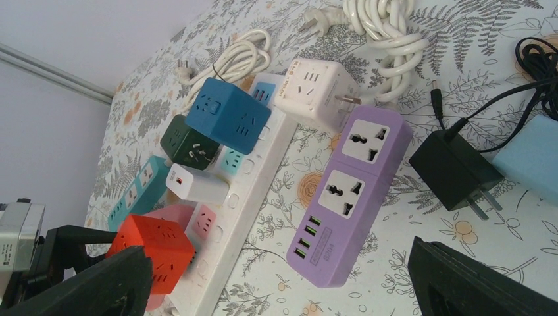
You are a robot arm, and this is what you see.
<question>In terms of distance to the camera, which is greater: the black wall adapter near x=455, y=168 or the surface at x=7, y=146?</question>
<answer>surface at x=7, y=146</answer>
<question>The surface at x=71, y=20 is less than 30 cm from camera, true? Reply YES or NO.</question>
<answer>NO.</answer>
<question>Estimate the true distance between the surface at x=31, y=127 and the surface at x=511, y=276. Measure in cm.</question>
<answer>89.2</answer>
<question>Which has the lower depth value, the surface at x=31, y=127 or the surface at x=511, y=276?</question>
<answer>surface at x=511, y=276</answer>
